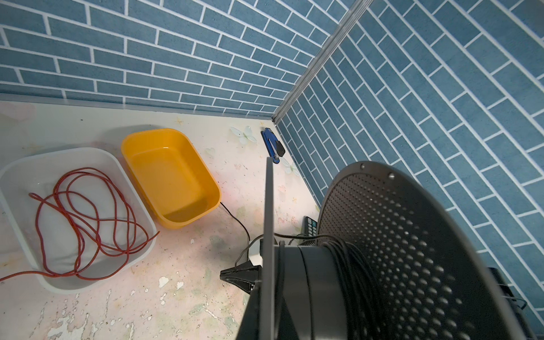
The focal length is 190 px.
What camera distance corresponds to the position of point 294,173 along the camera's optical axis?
33.09 inches

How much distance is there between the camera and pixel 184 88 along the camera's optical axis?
0.620m

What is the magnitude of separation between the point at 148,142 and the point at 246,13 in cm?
41.8

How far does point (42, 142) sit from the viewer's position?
40.8 cm

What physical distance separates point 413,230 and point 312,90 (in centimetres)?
86.8

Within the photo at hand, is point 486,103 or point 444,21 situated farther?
point 444,21

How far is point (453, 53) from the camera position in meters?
0.513

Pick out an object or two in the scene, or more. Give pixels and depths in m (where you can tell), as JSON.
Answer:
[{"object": "red wire", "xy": [88, 203]}, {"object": "white tray", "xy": [17, 164]}, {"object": "black cable", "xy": [348, 265]}, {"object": "yellow tub", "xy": [126, 144], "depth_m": 0.441}]

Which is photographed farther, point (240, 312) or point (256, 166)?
point (256, 166)

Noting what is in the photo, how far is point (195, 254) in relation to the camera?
470 mm

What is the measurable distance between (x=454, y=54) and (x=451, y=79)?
0.188ft

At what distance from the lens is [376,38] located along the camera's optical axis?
0.632 m

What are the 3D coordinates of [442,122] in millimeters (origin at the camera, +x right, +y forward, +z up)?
(511, 548, 170)

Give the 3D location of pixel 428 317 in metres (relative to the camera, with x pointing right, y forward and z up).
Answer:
(0.063, 0.072, -0.047)

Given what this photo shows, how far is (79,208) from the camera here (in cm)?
38.9

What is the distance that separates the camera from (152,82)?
0.558 m

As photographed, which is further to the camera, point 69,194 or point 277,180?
point 277,180

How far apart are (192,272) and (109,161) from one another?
0.293 m
